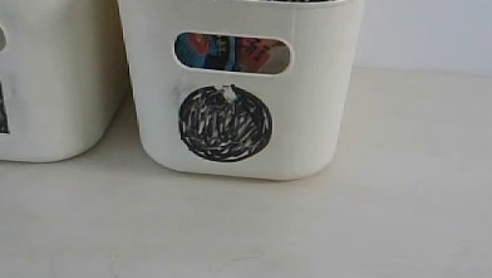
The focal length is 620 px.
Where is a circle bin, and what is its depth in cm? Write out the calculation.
Position in the image: (294, 107)
Opposite edges: (128, 50), (354, 50)
Apparent size = 354 - 128 = 226 px
Real size ≈ 15.6 cm
Depth = focal length * real size / apparent size = 620 * 15.6 / 226 = 42.8 cm
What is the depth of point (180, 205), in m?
0.45
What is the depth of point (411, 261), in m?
0.41
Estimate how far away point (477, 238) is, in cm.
43.5
